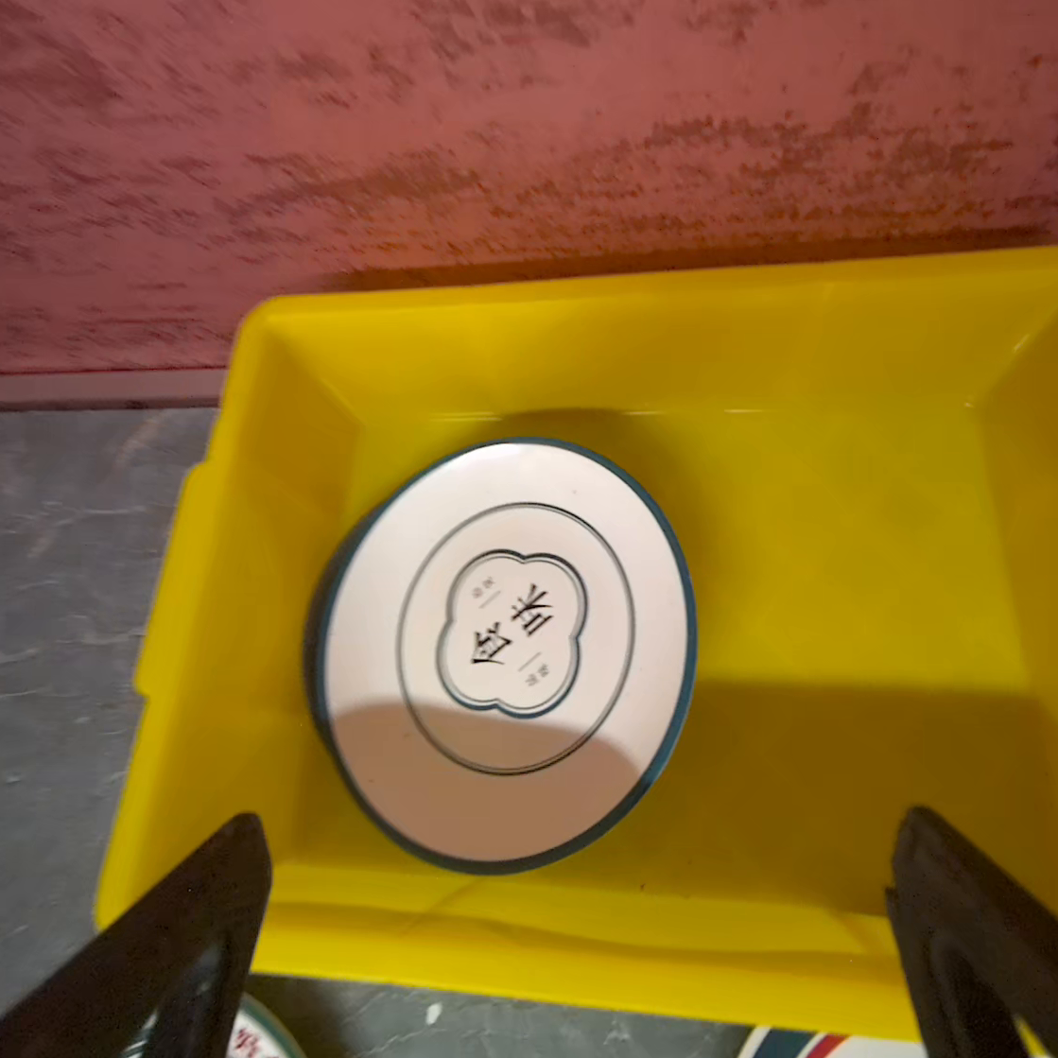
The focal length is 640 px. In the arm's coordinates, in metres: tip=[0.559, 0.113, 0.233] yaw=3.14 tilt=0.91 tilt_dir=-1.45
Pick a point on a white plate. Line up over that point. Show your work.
White plate: pixel (501, 682)
Where the gripper would land: (647, 828)
Gap right in the image: about -0.062 m
Gap up in the image: about 0.056 m
Image right, in the arm's axes = (cos(yaw), sin(yaw)) = (cos(3.14), sin(3.14)) = (-1.000, 0.002)
Image up, in the arm's axes = (-sin(yaw), cos(yaw)) = (-0.002, -1.000)
Move = gap right * image right + gap up * image up = -0.062 * (-1.000, 0.002) + 0.056 * (-0.002, -1.000) = (0.062, -0.056) m
Goal = tip + move = (0.559, 0.113) + (0.062, -0.056) = (0.621, 0.057) m
Distance to move = sqrt(0.062^2 + (-0.056)^2) = 0.084 m
Lined up to begin with (within 0.02 m)? 0.084 >= 0.02, so no
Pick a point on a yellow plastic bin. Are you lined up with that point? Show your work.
Yellow plastic bin: pixel (980, 631)
Where the gripper would land: (647, 828)
Gap right in the image: about 0.155 m
Gap up in the image: about 0.076 m
Image right, in the arm's axes = (cos(yaw), sin(yaw)) = (cos(3.14), sin(3.14)) = (-1.000, 0.002)
Image up, in the arm's axes = (-sin(yaw), cos(yaw)) = (-0.002, -1.000)
Move = gap right * image right + gap up * image up = 0.155 * (-1.000, 0.002) + 0.076 * (-0.002, -1.000) = (-0.155, -0.076) m
Goal = tip + move = (0.559, 0.113) + (-0.155, -0.076) = (0.404, 0.037) m
Distance to move = sqrt((-0.155)^2 + (-0.076)^2) = 0.173 m
Lined up (within 0.02 m)? 0.173 >= 0.02, so no
